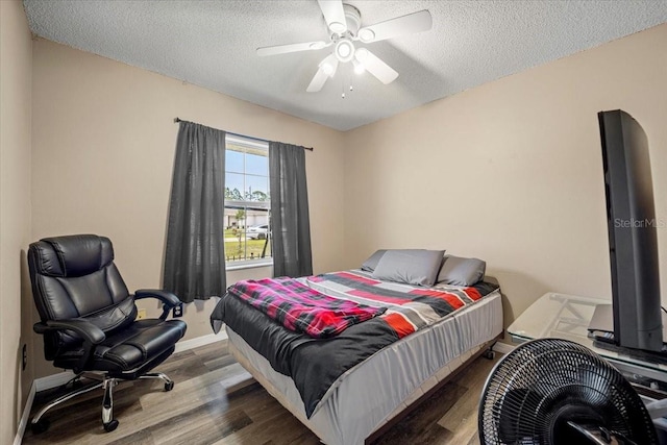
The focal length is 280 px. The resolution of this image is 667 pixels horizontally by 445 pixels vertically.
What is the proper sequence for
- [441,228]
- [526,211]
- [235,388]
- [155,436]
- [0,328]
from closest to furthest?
[0,328]
[155,436]
[235,388]
[526,211]
[441,228]

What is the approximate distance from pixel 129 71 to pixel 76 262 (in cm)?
165

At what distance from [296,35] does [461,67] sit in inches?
56.9

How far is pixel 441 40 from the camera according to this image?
204 cm

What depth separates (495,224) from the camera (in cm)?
265

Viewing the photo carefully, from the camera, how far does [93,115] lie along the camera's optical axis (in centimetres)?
222

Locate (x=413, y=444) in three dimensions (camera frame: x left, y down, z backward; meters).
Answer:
(-0.43, 1.19, -1.48)

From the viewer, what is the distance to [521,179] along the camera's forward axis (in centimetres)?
249

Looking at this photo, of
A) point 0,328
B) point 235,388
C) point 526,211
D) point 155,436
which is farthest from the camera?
point 526,211

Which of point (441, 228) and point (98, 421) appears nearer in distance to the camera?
point (98, 421)

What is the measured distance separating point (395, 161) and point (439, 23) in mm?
1697

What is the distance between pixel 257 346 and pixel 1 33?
2.03 m

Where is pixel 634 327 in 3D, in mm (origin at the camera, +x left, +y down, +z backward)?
(-746, 261, -685)

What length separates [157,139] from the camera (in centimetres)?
253

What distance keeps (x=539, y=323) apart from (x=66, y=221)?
314cm

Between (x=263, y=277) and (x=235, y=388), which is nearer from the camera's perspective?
(x=235, y=388)

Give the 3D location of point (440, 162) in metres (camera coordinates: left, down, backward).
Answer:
(-1.18, -0.67, -3.04)

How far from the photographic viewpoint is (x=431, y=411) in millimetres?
1753

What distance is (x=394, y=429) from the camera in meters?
1.59

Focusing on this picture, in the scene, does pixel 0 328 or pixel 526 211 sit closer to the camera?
pixel 0 328

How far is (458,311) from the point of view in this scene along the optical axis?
6.42 ft

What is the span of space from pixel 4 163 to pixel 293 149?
2441 mm

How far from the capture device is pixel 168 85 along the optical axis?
2.59 meters
